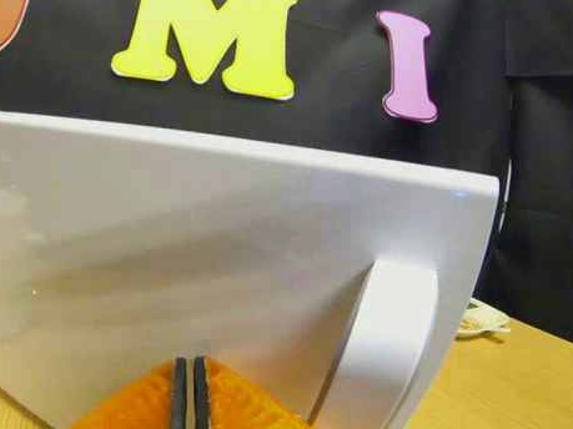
Please report the distance between the lens and the microwave door seen at (186, 256). Answer in inches. Round it. Answer in a sentence. -> Measured from the camera, the microwave door seen at (186, 256) is 6 inches away.
Which would the camera see as farther away: point (430, 173) or point (501, 213)? Answer in a sentence. -> In terms of distance to the camera, between point (430, 173) and point (501, 213) the larger belongs to point (501, 213).
Give an estimate of the distance between point (501, 213) and the microwave door seen at (186, 256). Answer in inches. Round it. Answer in a sentence. -> Between point (501, 213) and the microwave door seen at (186, 256), the distance is 45 inches.
How far does the camera sit from point (180, 332)? Answer in inches. Round it. Answer in a sentence. -> From the lens, point (180, 332) is about 6 inches away.
depth from camera for point (225, 65)
Answer in inches. Round it. Answer in a sentence. -> The estimated depth of point (225, 65) from the camera is 26 inches.
Find the distance between point (445, 243) and the camera. Answer in inches. Round it. Answer in a sentence. -> Point (445, 243) appears at a camera distance of 5 inches.
Can you estimate how far point (15, 140) is from point (180, 332)? Answer in inches. Round it. Answer in a sentence. -> Going straight from point (180, 332) to point (15, 140) covers 5 inches.
Estimate depth: point (15, 140). Answer in inches. Round it. Answer in a sentence. -> From the viewpoint of this photo, point (15, 140) is 6 inches away.
